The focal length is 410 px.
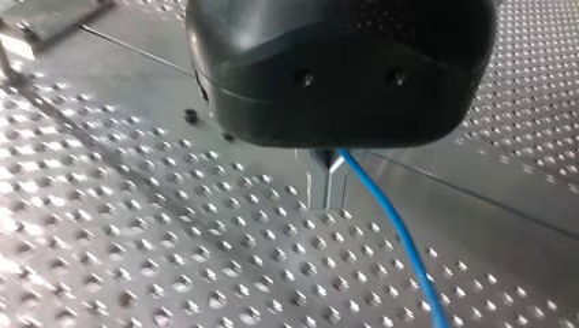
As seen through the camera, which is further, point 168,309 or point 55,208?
point 55,208

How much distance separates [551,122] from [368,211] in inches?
9.55

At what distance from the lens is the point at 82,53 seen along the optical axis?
1.076 ft

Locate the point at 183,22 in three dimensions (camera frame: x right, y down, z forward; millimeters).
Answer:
(-101, -139, 386)

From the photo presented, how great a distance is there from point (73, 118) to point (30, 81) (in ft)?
0.161

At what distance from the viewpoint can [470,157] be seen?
0.344m

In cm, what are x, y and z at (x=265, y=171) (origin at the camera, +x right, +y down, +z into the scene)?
(-1.9, -0.1, 28.9)

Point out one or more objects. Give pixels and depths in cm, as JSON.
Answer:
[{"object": "perforated bench", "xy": [138, 261], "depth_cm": 22.9}]

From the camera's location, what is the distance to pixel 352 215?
280mm

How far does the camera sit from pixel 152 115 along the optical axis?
302mm

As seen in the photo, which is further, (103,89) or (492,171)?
(492,171)

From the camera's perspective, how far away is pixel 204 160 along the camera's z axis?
0.284 meters

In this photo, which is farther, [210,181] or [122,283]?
[210,181]

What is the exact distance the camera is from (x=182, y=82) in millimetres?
331

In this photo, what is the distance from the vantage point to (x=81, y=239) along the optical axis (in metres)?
0.230

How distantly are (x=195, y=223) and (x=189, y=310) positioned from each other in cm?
5.4

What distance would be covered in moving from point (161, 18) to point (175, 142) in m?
0.156

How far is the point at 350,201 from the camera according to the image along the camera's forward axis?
0.287m
